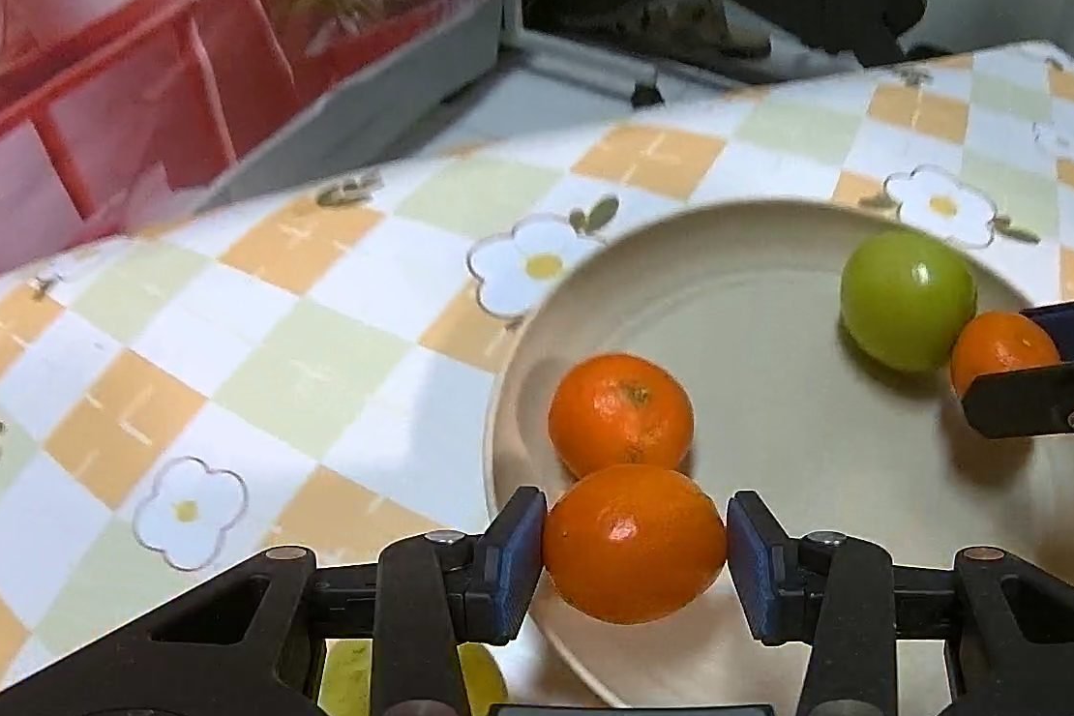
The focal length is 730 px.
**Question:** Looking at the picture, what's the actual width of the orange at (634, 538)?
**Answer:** about 3.7cm

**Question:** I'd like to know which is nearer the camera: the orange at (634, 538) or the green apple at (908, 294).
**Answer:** the orange

